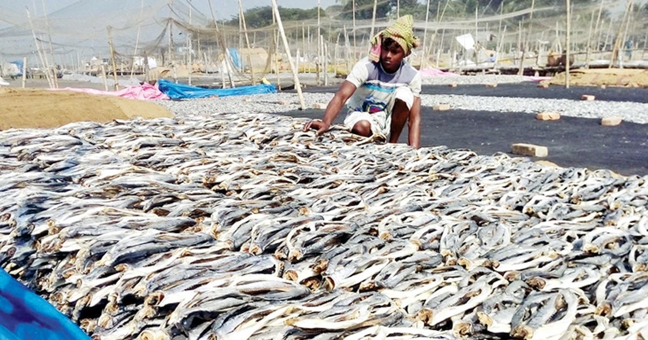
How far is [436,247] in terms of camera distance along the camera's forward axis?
2.66m

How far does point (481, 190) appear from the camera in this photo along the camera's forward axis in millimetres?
3836

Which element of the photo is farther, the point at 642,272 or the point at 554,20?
the point at 554,20

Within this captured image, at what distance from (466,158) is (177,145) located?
8.79 feet

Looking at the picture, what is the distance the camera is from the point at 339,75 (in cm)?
3216

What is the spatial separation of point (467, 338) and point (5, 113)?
8.33 m

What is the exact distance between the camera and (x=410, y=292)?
2158mm

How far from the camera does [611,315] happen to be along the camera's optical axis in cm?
210

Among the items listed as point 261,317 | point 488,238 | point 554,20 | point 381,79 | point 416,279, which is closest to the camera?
point 261,317

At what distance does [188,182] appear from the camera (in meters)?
3.72

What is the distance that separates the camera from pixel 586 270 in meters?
2.44

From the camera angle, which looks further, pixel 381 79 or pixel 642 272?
pixel 381 79

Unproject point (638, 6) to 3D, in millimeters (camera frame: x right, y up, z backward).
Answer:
(21069, 10996, -36219)

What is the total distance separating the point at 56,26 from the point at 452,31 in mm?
30223

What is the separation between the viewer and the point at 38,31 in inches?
706

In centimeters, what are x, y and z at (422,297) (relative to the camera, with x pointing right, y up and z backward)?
(39, -51, -215)

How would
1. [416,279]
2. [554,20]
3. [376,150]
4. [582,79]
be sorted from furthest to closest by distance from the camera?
[554,20] → [582,79] → [376,150] → [416,279]

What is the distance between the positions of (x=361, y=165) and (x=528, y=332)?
8.44 feet

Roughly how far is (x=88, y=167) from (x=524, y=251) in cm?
297

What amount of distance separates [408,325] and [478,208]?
1.57m

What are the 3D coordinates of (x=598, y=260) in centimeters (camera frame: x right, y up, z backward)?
(130, -43, -256)

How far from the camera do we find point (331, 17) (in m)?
30.6

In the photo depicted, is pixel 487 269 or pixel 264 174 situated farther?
pixel 264 174
